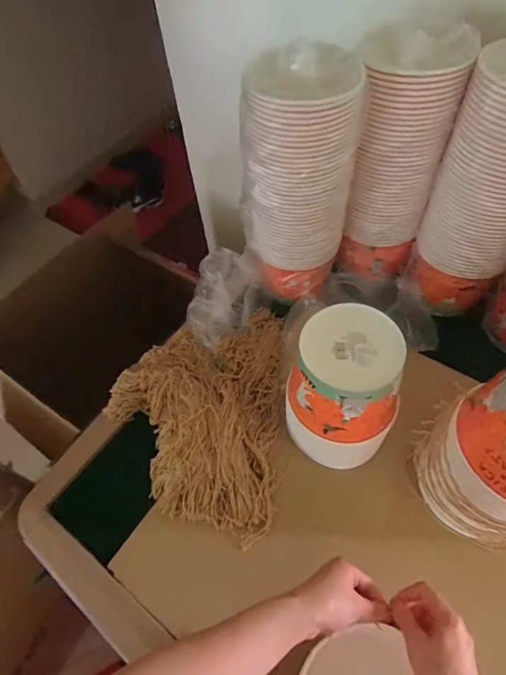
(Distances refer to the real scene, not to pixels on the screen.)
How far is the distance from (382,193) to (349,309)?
0.255 metres

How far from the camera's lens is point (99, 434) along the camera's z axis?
72.1 centimetres

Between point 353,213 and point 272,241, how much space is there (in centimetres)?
15.2

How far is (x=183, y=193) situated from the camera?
7.244 ft

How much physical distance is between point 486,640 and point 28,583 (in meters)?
0.832

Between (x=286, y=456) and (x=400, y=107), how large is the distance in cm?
62.5

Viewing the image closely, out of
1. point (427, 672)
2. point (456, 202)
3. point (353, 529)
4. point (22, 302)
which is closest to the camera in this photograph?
point (427, 672)

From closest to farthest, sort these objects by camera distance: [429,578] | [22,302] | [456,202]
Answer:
[456,202]
[429,578]
[22,302]

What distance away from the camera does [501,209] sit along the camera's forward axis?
1.941ft

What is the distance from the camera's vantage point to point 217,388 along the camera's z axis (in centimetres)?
69.4

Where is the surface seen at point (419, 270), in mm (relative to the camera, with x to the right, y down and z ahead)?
(322, -129, 779)

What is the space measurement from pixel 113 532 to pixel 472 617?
61.1 cm

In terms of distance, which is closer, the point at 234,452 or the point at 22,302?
the point at 234,452

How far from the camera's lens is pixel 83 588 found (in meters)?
0.682

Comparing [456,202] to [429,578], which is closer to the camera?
[456,202]

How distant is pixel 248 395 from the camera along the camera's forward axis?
2.315ft

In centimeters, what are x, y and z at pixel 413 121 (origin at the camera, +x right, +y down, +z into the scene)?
(22.8, -30.7, 57.5)

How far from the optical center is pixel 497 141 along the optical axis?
0.518 metres

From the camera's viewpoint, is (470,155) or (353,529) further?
(353,529)

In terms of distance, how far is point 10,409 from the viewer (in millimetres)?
1060

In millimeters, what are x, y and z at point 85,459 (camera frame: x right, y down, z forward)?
(-292, 213, 704)

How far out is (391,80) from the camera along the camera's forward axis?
21.29 inches

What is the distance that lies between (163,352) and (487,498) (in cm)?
56.7
